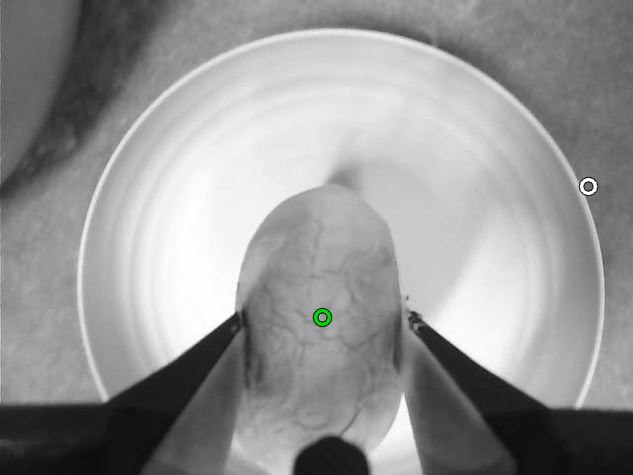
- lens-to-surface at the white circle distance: 185 mm.
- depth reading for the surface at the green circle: 115 mm.
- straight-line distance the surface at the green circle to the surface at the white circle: 136 mm.
